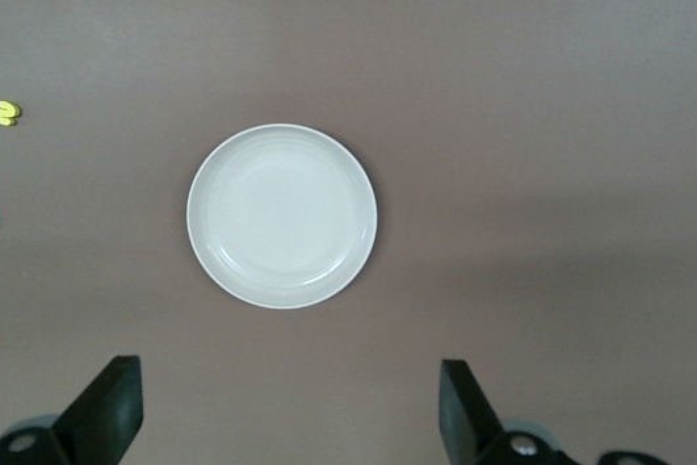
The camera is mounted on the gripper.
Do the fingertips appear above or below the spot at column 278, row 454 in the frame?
Above.
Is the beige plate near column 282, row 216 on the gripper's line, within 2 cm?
No.
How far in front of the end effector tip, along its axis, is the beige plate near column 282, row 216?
38.6 cm.
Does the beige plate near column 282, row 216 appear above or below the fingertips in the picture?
Above.
